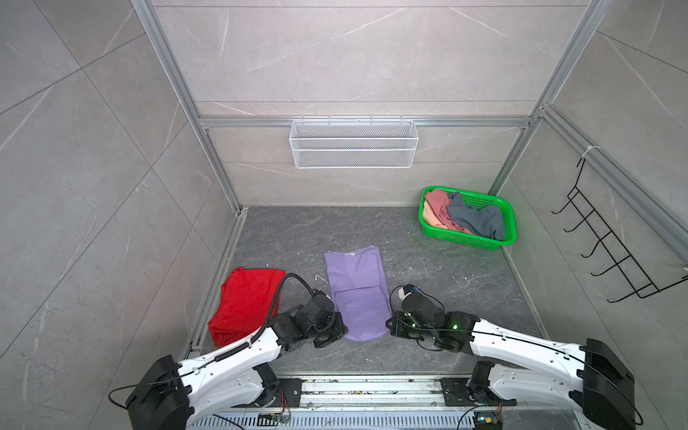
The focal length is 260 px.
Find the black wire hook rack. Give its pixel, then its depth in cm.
(590, 214), 73.4 cm
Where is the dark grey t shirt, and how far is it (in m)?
(487, 221), 1.084 m
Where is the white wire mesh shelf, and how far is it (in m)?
(312, 147), 0.895 m
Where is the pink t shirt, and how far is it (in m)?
(435, 212), 1.060 m
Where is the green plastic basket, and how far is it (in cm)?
(461, 218), 105.8 cm
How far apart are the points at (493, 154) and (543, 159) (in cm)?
17.3
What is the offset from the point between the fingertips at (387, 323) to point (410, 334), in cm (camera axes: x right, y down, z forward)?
4.6, -1.2, -11.3
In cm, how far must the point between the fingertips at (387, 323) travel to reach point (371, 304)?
13.3
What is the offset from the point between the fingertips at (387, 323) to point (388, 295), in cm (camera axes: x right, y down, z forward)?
2.4, -5.2, 13.3
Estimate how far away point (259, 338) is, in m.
0.54
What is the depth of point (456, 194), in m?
1.14
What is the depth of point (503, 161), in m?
1.08
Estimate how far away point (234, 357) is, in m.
0.49
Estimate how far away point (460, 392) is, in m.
0.75
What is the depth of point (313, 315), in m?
0.61
